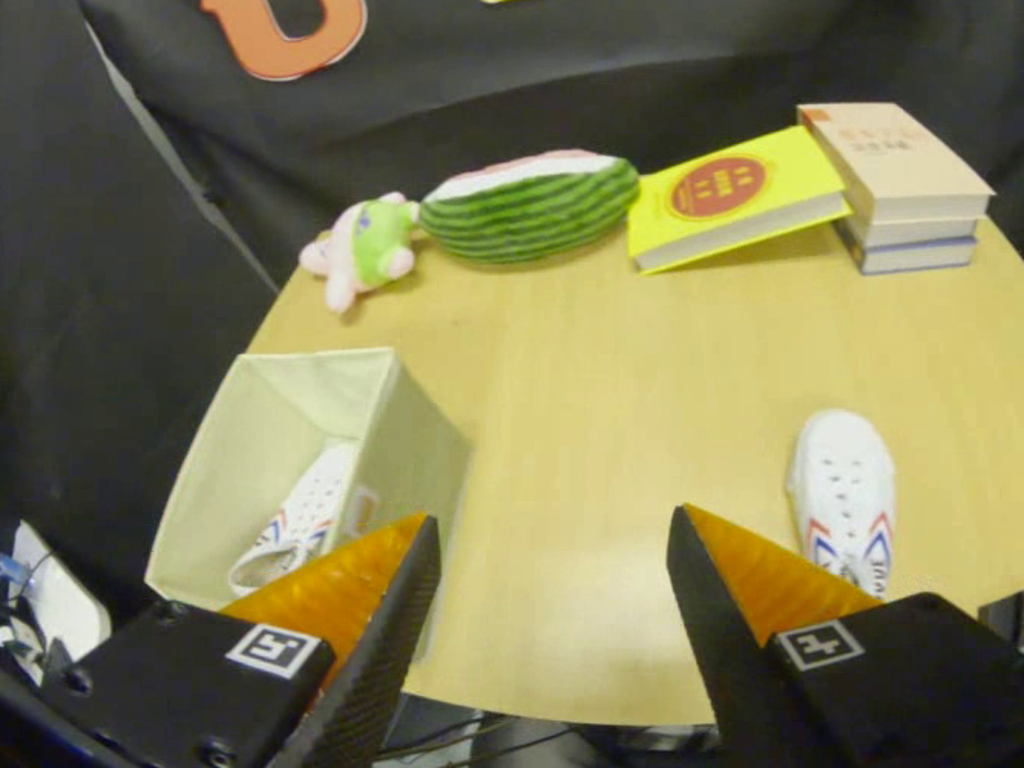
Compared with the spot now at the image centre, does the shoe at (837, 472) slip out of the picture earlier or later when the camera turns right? Later
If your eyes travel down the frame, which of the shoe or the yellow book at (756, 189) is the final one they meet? The shoe
